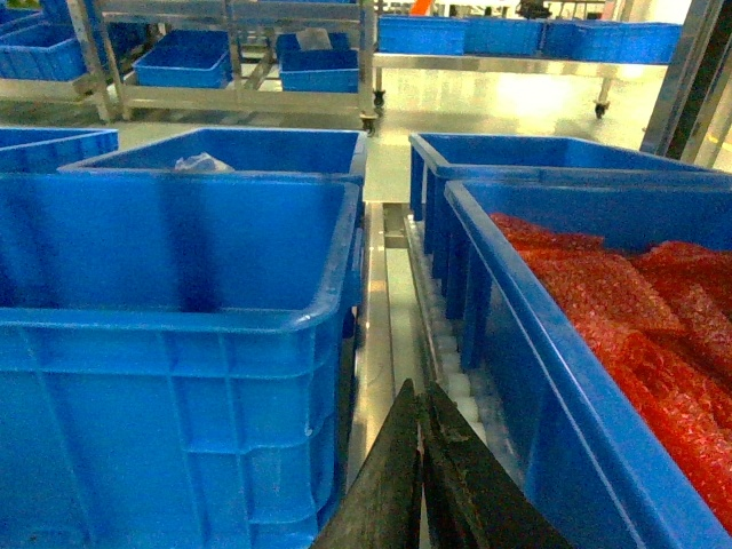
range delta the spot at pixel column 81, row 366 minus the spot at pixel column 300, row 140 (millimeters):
-747
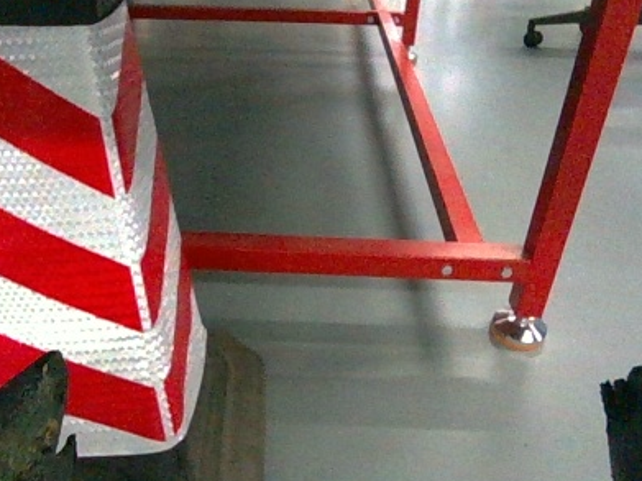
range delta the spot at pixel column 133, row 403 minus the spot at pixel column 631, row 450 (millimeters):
489
